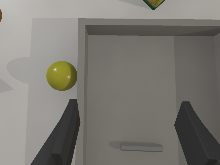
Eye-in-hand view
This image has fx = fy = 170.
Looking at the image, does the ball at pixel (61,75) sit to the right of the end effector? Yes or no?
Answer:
No
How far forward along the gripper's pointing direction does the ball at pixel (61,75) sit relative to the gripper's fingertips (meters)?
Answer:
0.061
